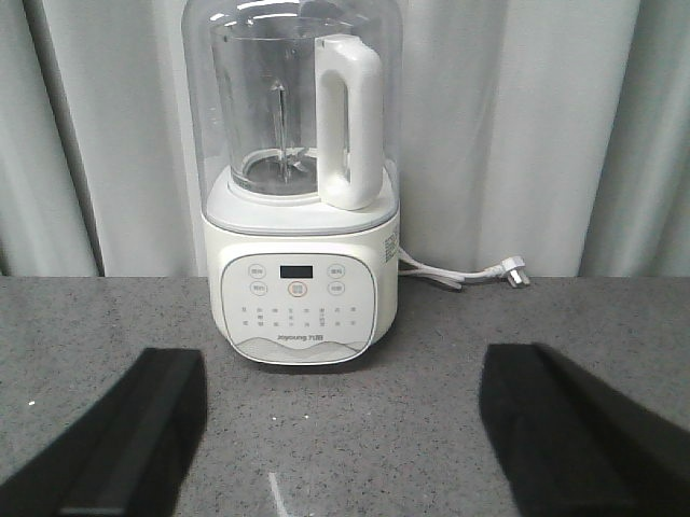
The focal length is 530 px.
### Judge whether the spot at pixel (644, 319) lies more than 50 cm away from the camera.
yep

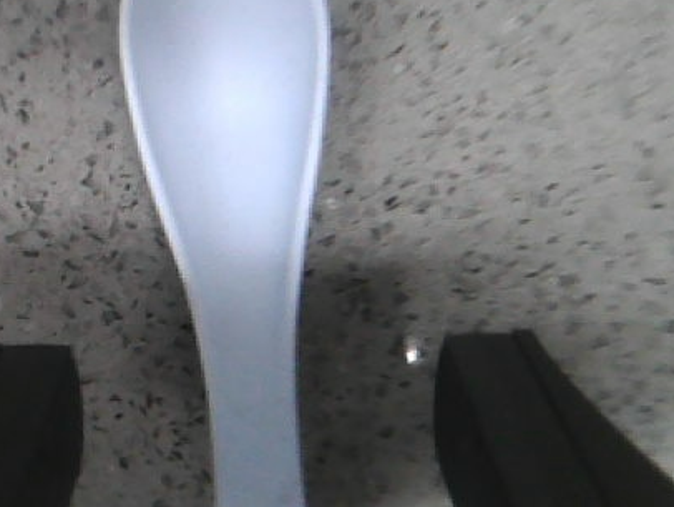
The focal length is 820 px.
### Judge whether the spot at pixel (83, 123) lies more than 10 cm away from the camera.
yep

